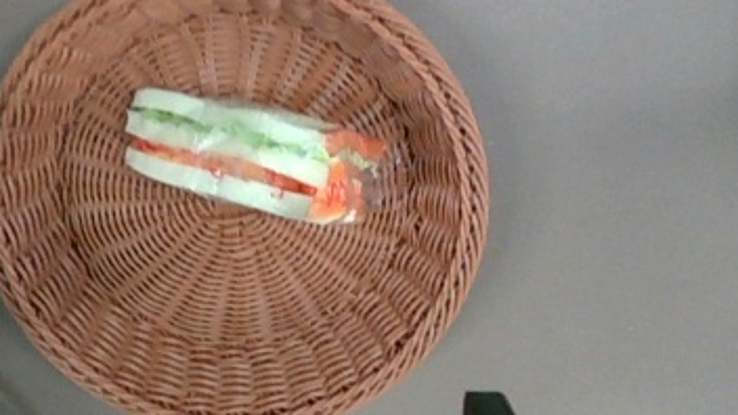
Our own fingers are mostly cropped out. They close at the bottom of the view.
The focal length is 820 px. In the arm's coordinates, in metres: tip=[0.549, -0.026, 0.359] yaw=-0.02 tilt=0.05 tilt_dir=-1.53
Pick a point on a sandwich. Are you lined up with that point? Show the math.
Sandwich: pixel (250, 154)
Going straight down, the gripper lands at: (262, 137)
Gap right in the picture ≈ -0.007 m
Gap up in the picture ≈ -0.009 m
Picture right, in the arm's axes = (cos(yaw), sin(yaw)) = (cos(-0.02), sin(-0.02)) = (1.000, -0.020)
Picture up, in the arm's axes = (-sin(yaw), cos(yaw)) = (0.020, 1.000)
Move = gap right * picture right + gap up * picture up = -0.007 * (1.000, -0.020) + (-0.009) * (0.020, 1.000) = (-0.007, -0.009) m
Target = tip + move = (0.549, -0.026) + (-0.007, -0.009) = (0.542, -0.035) m
Length of the move = sqrt((-0.007)^2 + (-0.009)^2) = 0.011 m
Lined up (within 0.02 m)? 0.011 < 0.02, so yes
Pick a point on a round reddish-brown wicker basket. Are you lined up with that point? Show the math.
Round reddish-brown wicker basket: pixel (223, 384)
Going straight down, the gripper lands at: (262, 137)
Gap right in the picture ≈ -0.031 m
Gap up in the picture ≈ -0.179 m
Picture right, in the arm's axes = (cos(yaw), sin(yaw)) = (cos(-0.02), sin(-0.02)) = (1.000, -0.020)
Picture up, in the arm's axes = (-sin(yaw), cos(yaw)) = (0.020, 1.000)
Move = gap right * picture right + gap up * picture up = -0.031 * (1.000, -0.020) + (-0.179) * (0.020, 1.000) = (-0.035, -0.178) m
Target = tip + move = (0.549, -0.026) + (-0.035, -0.178) = (0.514, -0.204) m
Length of the move = sqrt((-0.035)^2 + (-0.178)^2) = 0.181 m
Lined up (within 0.02 m)? 0.181 >= 0.02, so no
